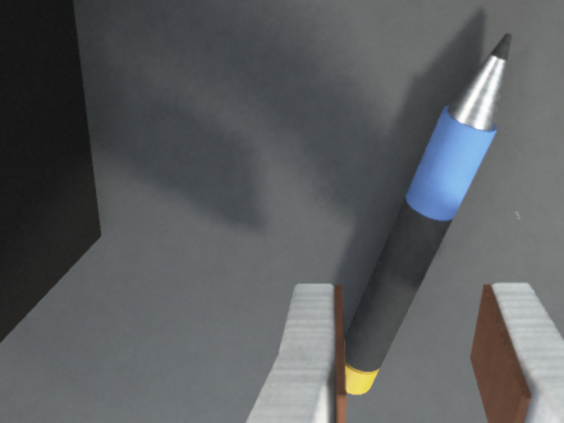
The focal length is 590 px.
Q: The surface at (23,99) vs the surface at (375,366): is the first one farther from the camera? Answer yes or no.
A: no
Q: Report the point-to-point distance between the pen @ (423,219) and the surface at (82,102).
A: 78mm
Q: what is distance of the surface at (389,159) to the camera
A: 124mm
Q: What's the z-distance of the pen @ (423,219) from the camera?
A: 117mm
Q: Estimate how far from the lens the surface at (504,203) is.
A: 123mm
